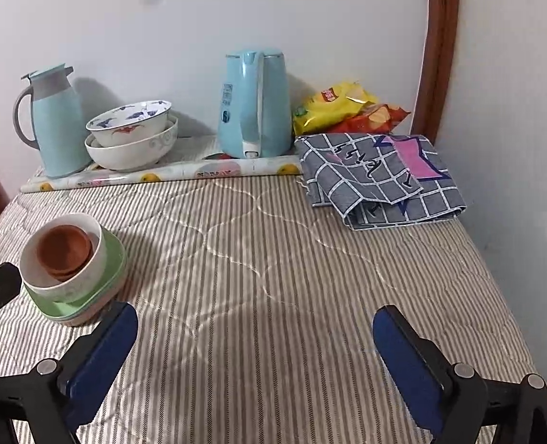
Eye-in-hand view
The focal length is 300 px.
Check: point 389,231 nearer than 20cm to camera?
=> No.
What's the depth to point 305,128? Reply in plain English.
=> It's about 55.7cm away.
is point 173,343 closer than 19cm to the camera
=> No.
